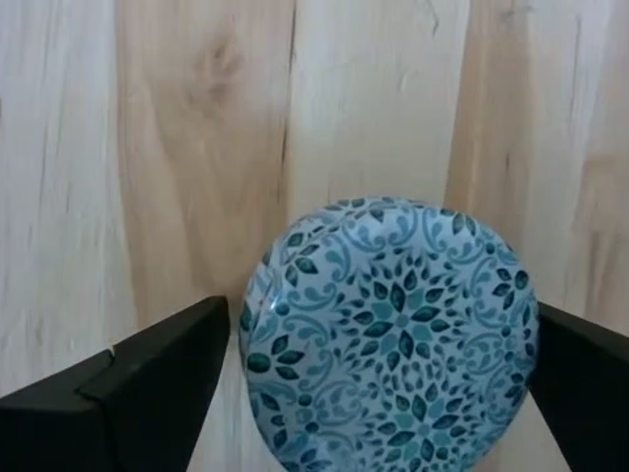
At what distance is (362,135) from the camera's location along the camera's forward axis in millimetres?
109

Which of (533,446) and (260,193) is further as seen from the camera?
(533,446)

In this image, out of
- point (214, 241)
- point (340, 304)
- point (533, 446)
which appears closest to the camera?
point (340, 304)

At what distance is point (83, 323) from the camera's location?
0.101 metres

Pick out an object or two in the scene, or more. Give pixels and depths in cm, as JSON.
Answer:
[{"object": "round blue-and-white patterned holder", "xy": [391, 344], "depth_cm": 7.9}]

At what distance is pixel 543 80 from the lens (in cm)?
11.9

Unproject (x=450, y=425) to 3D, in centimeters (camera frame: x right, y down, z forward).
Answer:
(2.7, 3.8, 8.4)

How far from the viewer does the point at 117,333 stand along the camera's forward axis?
103 millimetres

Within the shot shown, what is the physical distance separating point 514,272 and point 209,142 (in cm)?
7.3

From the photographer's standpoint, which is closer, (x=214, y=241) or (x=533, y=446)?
(x=214, y=241)

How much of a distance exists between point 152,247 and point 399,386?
0.064 metres

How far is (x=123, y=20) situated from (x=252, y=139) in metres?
0.036

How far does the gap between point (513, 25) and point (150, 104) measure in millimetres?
97

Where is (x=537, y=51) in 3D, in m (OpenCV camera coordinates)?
(0.063, -0.052, 0.117)

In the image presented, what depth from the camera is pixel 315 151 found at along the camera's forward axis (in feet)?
0.351

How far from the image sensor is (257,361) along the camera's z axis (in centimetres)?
7.7

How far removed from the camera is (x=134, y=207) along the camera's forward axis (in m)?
0.099

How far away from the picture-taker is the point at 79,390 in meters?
0.062
